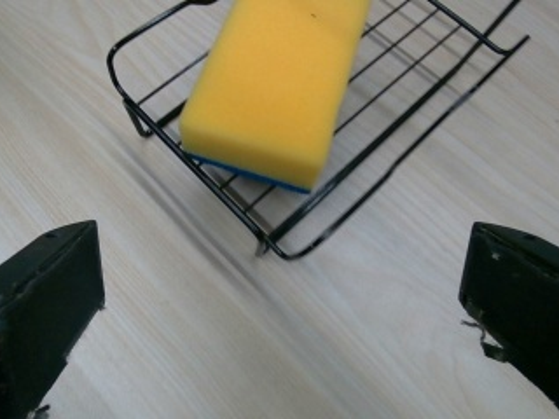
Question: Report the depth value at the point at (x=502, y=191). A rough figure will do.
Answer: 252 millimeters

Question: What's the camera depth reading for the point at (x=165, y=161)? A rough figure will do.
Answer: 235 millimeters

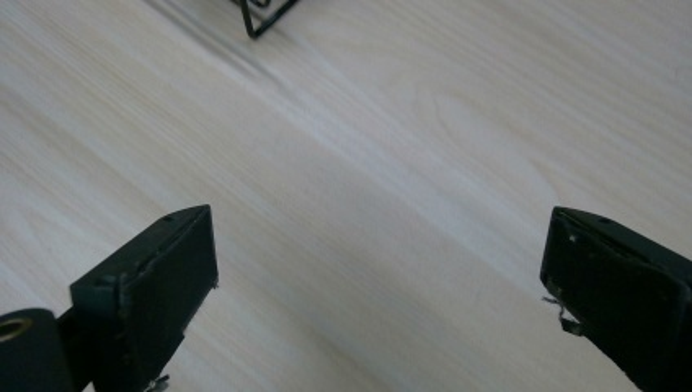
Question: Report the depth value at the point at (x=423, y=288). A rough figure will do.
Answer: 183 millimeters

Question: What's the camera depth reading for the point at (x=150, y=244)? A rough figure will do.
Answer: 70 millimeters

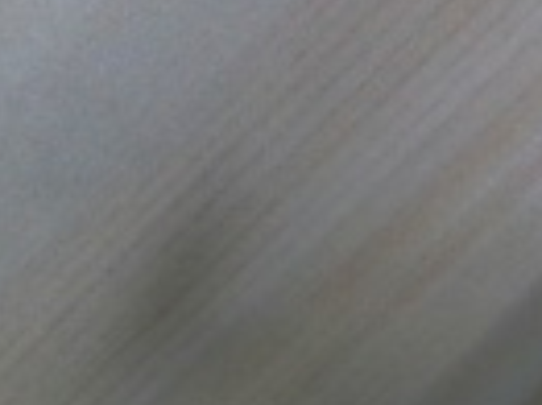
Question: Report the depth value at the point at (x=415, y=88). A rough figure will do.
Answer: 121 millimeters

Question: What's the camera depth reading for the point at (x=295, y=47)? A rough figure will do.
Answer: 123 millimeters

